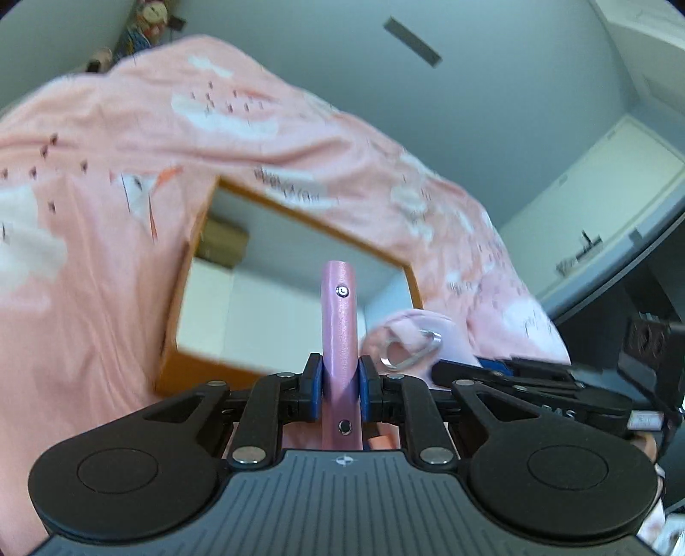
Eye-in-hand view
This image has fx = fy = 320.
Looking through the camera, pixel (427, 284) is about 27.2 inches away.
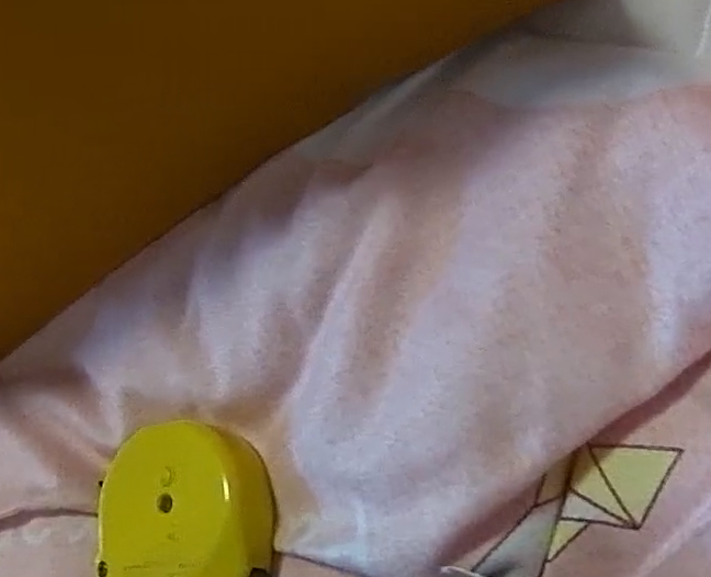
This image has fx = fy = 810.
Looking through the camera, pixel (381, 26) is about 7.5 inches away.
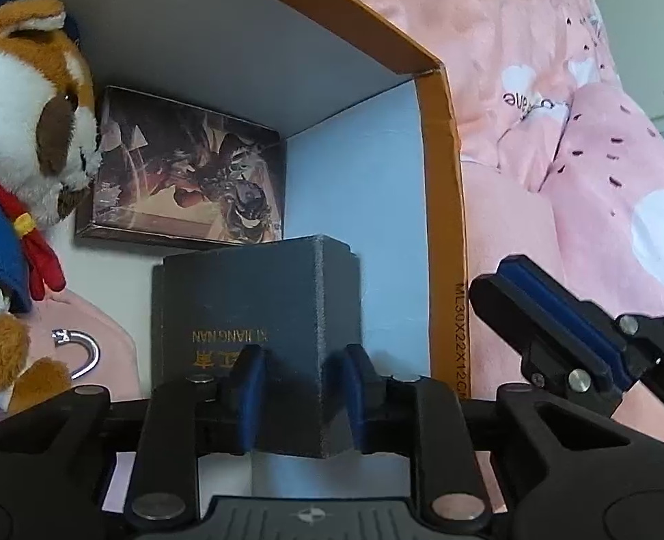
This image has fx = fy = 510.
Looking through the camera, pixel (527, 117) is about 20.1 inches away.
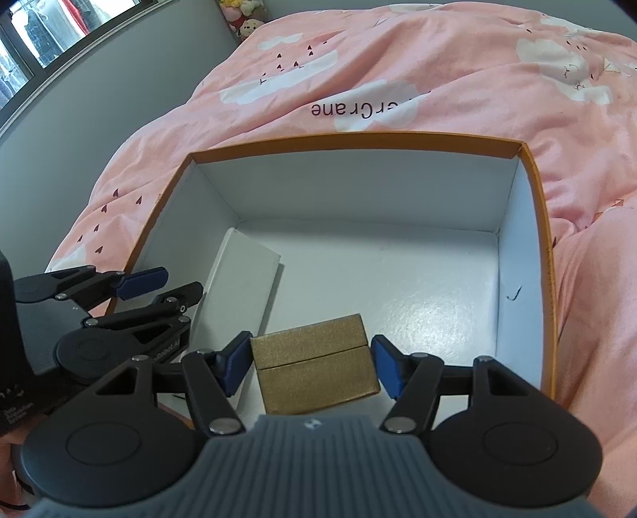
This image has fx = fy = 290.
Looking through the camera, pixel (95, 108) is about 38.6 inches away.
